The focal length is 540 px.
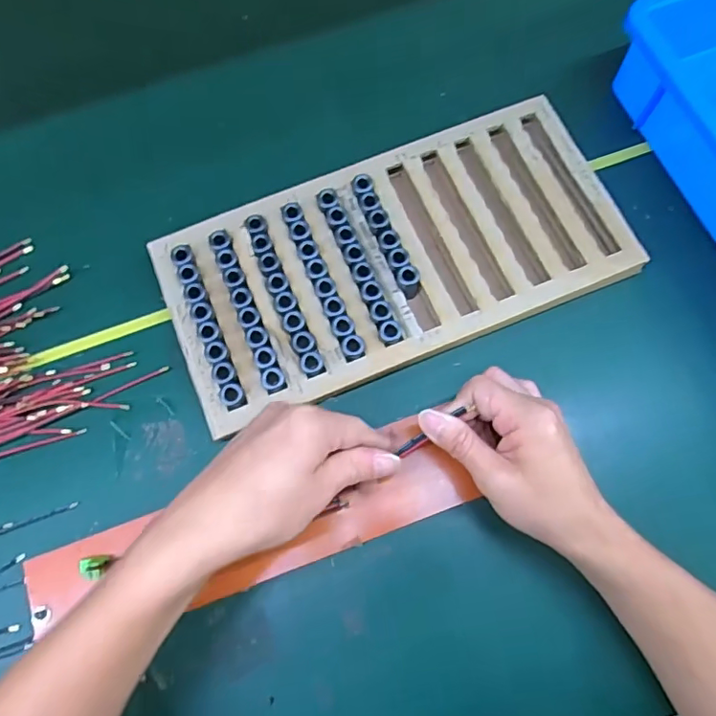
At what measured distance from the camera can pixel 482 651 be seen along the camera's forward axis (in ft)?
1.27

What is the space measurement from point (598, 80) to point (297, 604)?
0.52 meters

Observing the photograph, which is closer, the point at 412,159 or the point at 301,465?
the point at 301,465

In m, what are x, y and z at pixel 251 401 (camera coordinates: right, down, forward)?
(-0.079, 0.032, 0.398)

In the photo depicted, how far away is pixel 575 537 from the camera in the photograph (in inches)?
12.82

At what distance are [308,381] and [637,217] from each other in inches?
12.44

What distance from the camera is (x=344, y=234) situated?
42.6 centimetres

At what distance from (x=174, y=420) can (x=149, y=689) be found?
185 mm

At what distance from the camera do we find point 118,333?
1.434ft

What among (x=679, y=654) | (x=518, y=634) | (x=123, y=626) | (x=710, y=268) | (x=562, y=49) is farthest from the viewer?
(x=562, y=49)

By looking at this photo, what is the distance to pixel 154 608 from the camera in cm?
26.5

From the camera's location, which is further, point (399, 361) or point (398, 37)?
point (398, 37)

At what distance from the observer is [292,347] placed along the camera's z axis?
0.40 m

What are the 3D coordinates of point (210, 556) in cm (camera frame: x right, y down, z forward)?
(-7.7, 10.3, 27.9)

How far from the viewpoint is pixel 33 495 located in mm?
404

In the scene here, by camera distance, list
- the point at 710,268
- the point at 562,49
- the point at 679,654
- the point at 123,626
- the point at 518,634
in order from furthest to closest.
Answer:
the point at 562,49 → the point at 710,268 → the point at 518,634 → the point at 679,654 → the point at 123,626

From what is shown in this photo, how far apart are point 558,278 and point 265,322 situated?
0.23 meters

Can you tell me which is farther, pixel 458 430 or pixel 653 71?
pixel 653 71

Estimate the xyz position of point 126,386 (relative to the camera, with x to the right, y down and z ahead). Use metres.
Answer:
(-0.185, 0.023, 0.428)

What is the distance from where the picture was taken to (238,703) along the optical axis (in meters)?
0.36

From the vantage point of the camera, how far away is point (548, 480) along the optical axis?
0.33 metres

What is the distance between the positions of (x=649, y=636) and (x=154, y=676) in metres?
0.33

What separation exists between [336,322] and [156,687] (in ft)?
0.92
